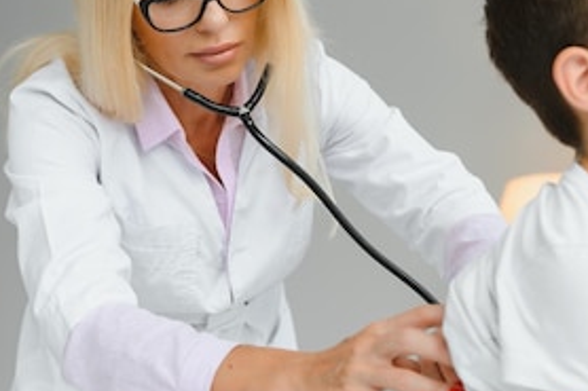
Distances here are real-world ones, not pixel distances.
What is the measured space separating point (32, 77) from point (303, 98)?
0.30m

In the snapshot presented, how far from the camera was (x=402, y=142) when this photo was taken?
5.19ft

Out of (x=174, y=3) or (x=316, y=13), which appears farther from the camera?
(x=316, y=13)

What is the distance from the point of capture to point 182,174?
1.52 m

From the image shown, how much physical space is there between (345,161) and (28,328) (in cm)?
44

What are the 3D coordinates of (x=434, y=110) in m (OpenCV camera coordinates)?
(0.41, -0.25, 3.72)

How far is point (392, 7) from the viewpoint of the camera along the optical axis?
3.88m

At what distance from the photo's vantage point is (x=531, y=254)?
3.07ft

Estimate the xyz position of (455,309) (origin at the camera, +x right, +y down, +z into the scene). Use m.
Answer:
(0.12, 0.09, 0.98)

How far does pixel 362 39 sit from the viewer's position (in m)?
3.96

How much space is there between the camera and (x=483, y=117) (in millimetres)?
3584

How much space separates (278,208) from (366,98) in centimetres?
20

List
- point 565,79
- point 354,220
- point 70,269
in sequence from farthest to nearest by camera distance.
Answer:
point 354,220 > point 70,269 > point 565,79

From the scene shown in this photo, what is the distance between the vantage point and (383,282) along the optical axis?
383 centimetres

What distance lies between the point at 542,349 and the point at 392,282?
290 cm

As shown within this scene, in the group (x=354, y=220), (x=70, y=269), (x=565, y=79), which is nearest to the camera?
(x=565, y=79)

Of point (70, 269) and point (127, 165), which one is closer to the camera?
point (70, 269)

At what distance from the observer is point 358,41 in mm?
3978

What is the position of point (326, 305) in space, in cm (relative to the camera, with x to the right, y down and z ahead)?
(10, 34, 399)

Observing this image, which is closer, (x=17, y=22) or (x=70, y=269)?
(x=70, y=269)

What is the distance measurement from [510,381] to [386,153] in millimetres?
711

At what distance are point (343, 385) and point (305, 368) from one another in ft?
0.16

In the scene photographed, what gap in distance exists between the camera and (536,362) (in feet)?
2.96
